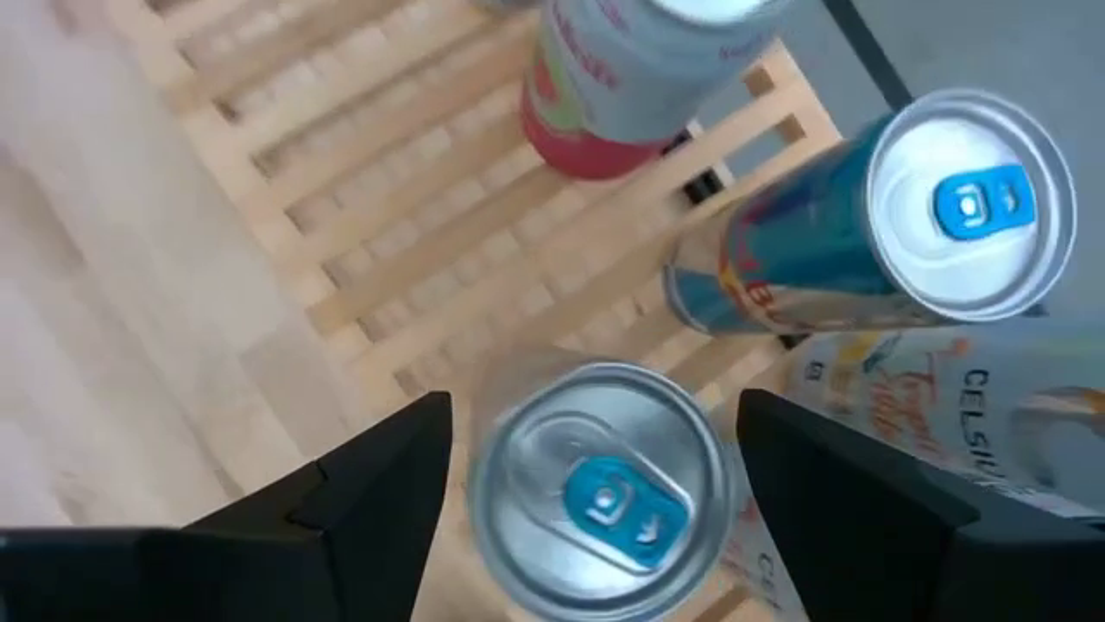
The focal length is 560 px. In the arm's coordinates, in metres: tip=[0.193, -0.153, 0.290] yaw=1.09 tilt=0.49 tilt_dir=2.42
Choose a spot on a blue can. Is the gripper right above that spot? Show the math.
Blue can: at (601, 495)
Spot straight below the gripper: (600, 408)
Gap right in the picture ~ -0.001 m
Gap up in the picture ~ -0.015 m
Picture right, in the arm's axes = (cos(yaw), sin(yaw)) = (cos(1.09), sin(1.09)) = (0.462, 0.887)
Picture up, in the arm's axes = (-sin(yaw), cos(yaw)) = (-0.887, 0.462)
Move = gap right * picture right + gap up * picture up = -0.001 * (0.462, 0.887) + (-0.015) * (-0.887, 0.462) = (0.013, -0.008) m
Goal = tip + move = (0.193, -0.153) + (0.013, -0.008) = (0.206, -0.161) m
Length of the move = sqrt(0.013**2 + (-0.008)**2) = 0.015 m
Lined up (within 0.02 m)? 0.015 < 0.02, so yes
